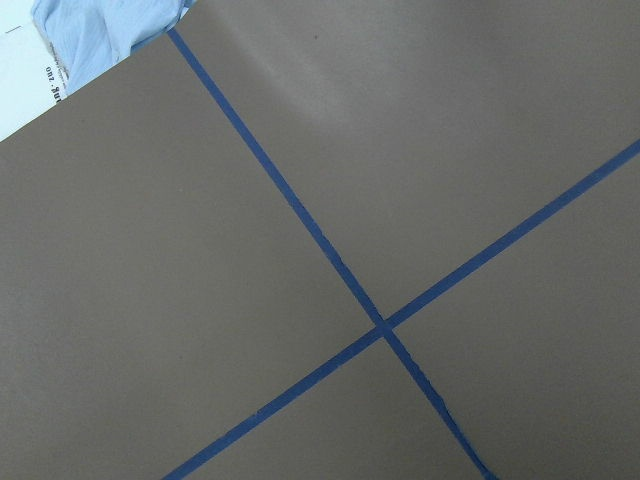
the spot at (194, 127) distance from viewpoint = 48.0 centimetres
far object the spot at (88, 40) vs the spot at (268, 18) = the spot at (88, 40)
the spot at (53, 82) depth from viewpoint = 63.7 centimetres
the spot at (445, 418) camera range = 38.3 centimetres
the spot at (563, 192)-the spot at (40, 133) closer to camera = the spot at (563, 192)
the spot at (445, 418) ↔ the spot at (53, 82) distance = 64.7 centimetres
